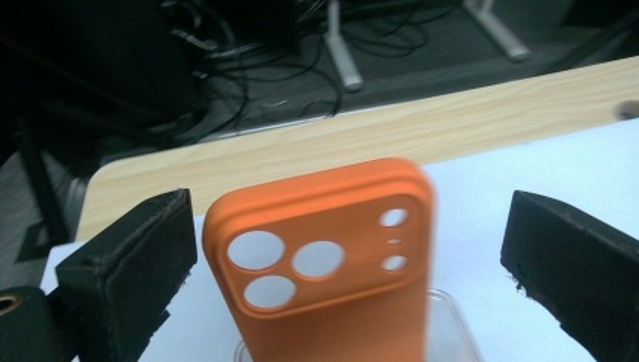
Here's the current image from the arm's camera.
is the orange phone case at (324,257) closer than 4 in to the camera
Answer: no
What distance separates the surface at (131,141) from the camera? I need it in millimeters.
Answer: 1195 mm
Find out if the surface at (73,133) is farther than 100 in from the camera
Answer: no
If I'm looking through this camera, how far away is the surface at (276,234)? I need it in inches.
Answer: 3.8 in
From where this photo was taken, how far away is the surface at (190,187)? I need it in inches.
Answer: 12.3 in
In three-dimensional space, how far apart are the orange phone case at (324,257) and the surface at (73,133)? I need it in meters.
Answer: 1.182 m
